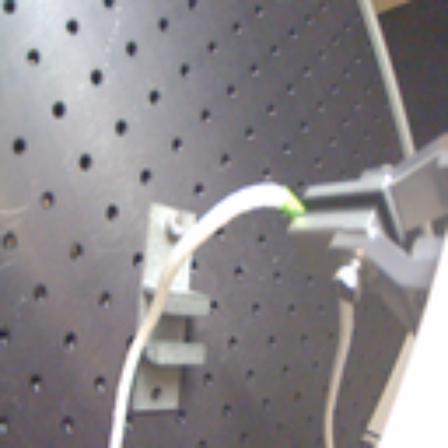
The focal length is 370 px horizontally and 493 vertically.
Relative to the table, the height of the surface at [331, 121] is 0.0 cm.
